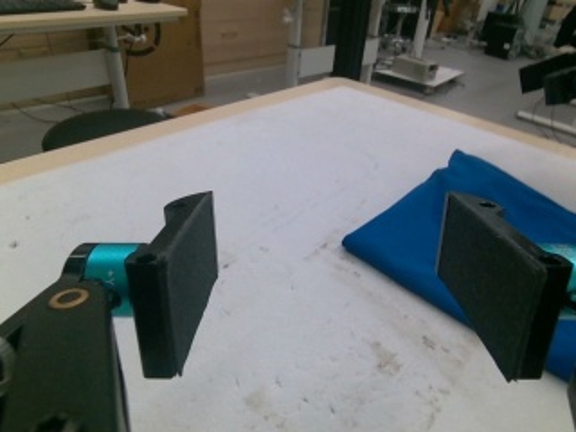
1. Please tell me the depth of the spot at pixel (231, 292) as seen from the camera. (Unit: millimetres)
The camera is 252 millimetres from the spot at pixel (231, 292).
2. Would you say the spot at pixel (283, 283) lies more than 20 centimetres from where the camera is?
yes
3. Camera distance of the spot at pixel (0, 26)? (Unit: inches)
I'd estimate 47.1 inches.
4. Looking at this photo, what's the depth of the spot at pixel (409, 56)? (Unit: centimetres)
283.7 centimetres from the camera.
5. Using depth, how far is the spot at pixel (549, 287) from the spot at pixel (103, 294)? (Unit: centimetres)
Best guess: 8.0 centimetres.
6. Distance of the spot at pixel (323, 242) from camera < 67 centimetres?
yes
